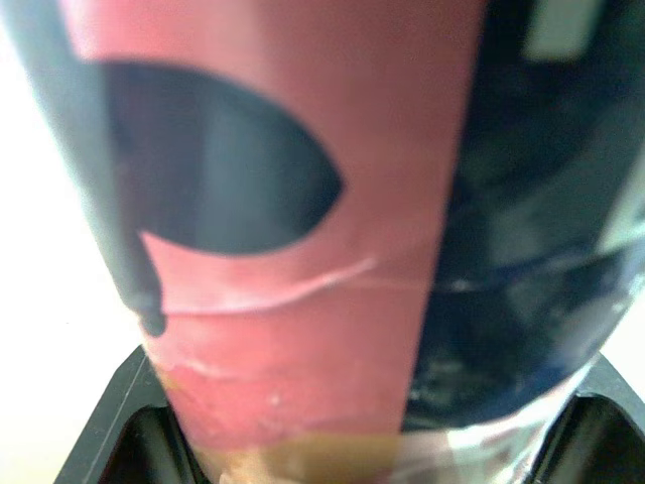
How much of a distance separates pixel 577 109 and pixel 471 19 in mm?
15

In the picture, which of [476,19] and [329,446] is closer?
[476,19]

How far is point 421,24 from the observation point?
3.3cm

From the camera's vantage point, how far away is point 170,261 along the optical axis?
4.8 centimetres

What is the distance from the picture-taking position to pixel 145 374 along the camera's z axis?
2.62 inches

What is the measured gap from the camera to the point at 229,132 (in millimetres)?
38

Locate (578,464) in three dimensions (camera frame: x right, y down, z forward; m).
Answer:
(0.043, 0.037, 0.065)

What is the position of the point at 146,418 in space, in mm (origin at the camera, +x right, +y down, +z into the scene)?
(-28, 28, 62)

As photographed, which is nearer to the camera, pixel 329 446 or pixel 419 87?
pixel 419 87

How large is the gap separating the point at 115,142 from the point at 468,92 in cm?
3.7

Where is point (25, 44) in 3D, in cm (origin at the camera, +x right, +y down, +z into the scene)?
(-3.3, -2.2, 4.4)

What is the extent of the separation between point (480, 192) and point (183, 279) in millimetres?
36

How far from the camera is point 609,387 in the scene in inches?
2.41

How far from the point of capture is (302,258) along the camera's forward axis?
0.142 feet

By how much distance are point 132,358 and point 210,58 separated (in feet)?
0.183

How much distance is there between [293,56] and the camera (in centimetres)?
3.5

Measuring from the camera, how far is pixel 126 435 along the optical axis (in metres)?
0.059

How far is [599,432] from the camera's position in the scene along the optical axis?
0.205ft

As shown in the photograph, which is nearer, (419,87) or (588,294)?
(419,87)
